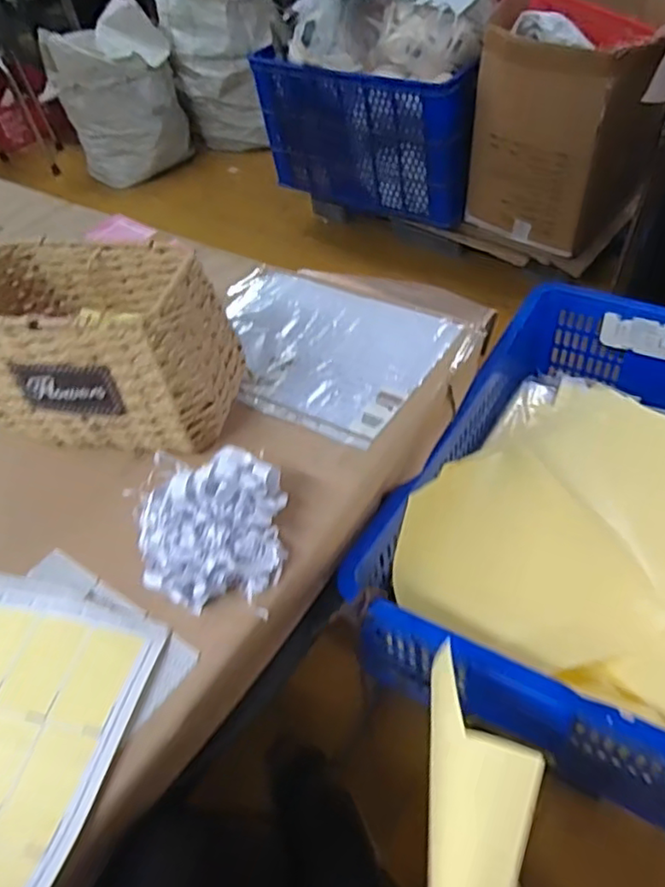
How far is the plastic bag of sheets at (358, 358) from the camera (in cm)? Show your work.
Opposite edges: (227, 289), (444, 357)
Real size ≈ 28.3 cm
Size in the image = √((444 - 227)² + (357 - 289)²) = 227 px
Focal length ≈ 630 px
Distance from the camera = focal length · real size / size in the image = 630 · 28.3 / 227 = 78.5 cm
